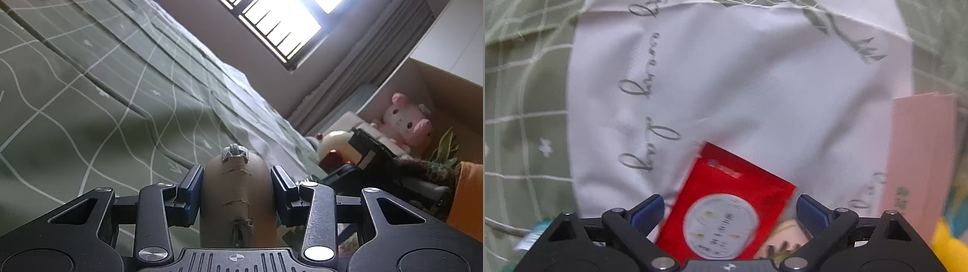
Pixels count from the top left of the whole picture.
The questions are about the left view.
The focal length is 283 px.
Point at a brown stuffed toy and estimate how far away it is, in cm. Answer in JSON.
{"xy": [236, 202], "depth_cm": 10.5}
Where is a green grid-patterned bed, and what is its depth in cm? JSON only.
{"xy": [46, 88], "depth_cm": 16.2}
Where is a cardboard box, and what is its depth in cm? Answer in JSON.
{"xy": [469, 100], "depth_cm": 121.7}
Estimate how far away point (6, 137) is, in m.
0.108
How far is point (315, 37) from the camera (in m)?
2.410
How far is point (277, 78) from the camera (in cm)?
241.2
